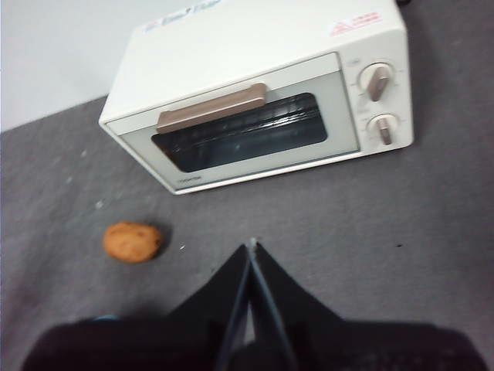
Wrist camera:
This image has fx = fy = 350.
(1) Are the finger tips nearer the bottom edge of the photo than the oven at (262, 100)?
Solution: yes
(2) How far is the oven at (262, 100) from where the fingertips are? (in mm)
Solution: 254 mm
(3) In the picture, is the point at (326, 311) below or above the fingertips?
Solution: below
